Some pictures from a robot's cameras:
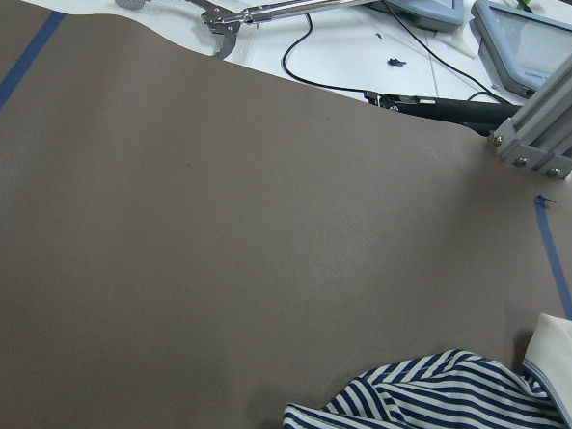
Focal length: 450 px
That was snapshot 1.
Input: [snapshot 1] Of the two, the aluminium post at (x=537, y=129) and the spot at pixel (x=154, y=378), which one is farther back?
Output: the aluminium post at (x=537, y=129)
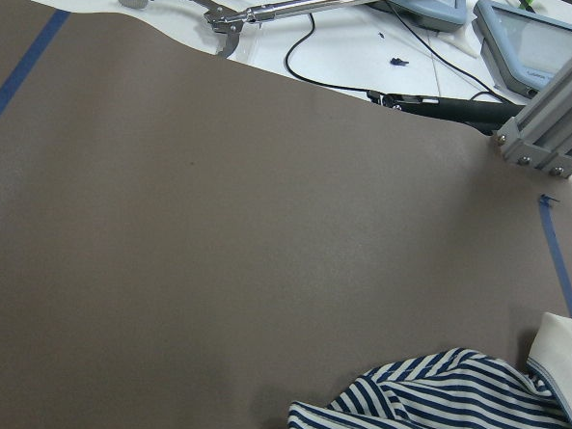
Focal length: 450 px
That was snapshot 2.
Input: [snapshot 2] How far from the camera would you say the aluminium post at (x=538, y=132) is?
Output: approx. 35.9cm
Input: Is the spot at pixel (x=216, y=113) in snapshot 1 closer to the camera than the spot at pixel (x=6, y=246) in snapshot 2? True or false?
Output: false
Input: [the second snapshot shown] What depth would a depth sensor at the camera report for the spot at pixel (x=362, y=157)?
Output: approx. 34.1cm
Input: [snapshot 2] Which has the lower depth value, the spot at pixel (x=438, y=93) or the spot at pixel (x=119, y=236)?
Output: the spot at pixel (x=119, y=236)
